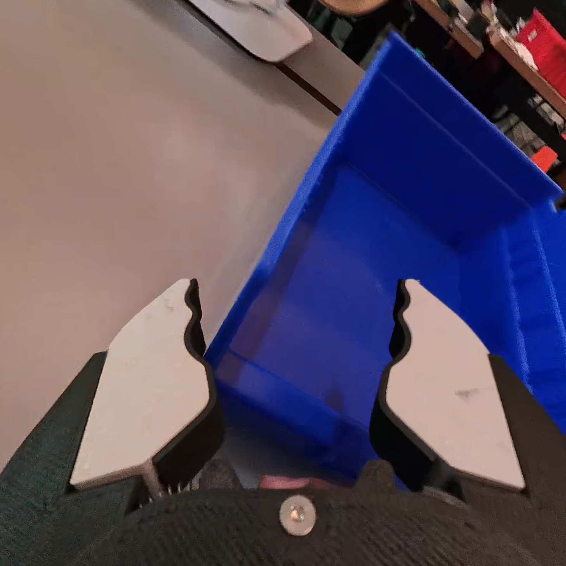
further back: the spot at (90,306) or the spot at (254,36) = The spot at (254,36)
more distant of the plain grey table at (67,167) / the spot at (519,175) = The spot at (519,175)
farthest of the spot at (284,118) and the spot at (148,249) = The spot at (284,118)
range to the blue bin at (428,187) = 0.312 m
